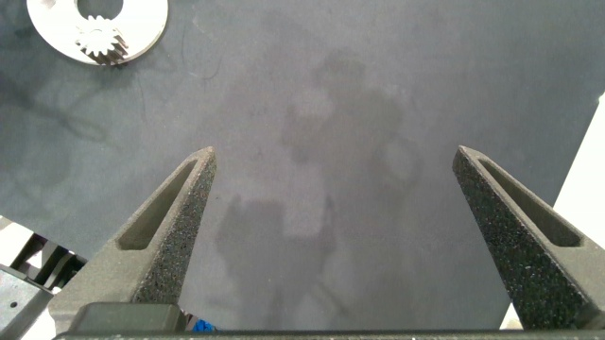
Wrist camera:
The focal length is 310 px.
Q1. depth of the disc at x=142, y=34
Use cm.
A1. ~33.3 cm

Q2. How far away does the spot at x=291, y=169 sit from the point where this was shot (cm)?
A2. ~35.3 cm

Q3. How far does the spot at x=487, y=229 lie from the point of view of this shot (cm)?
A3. ~10.2 cm

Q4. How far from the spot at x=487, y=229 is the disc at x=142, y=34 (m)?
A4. ~0.374 m

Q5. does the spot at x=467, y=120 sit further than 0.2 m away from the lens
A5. Yes

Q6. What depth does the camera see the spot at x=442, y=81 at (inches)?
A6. ~15.2 in

